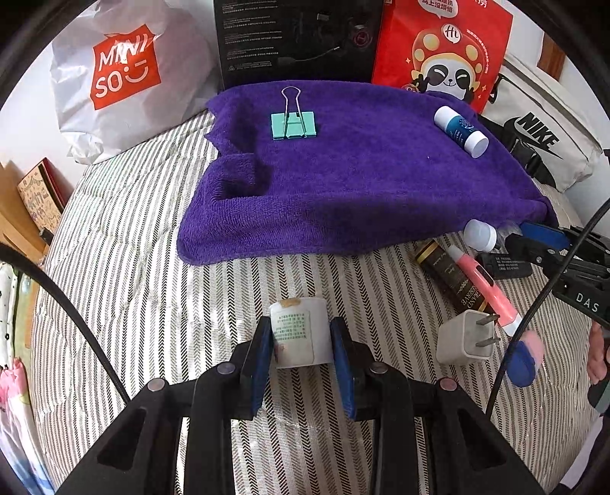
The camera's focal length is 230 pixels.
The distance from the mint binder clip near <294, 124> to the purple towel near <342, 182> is 8 centimeters.
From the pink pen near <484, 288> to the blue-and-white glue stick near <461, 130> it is 21 centimeters.
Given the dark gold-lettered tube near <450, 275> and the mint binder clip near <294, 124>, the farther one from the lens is the mint binder clip.
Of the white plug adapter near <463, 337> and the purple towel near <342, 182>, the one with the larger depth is the purple towel.
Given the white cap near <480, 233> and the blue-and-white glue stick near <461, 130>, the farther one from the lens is the blue-and-white glue stick.
